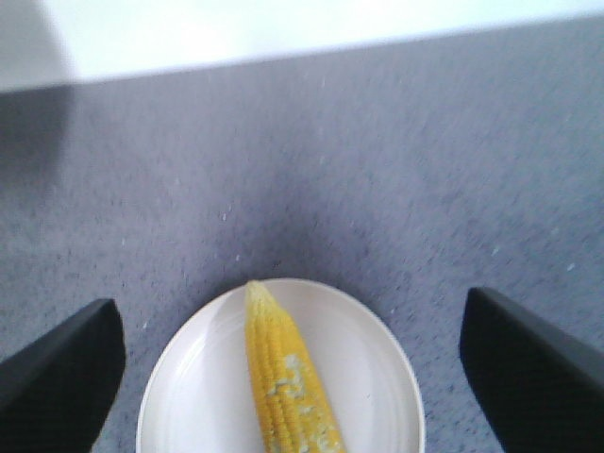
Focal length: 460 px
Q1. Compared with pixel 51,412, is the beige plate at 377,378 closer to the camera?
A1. no

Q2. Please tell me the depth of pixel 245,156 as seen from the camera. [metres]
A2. I'd say 0.497m.

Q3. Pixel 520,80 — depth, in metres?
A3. Close to 0.514m.

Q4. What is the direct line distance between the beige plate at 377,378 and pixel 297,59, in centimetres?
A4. That's roughly 37.6cm.

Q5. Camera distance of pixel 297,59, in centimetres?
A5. Estimated at 56.1cm.

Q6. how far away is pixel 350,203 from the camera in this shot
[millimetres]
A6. I'd say 455mm.

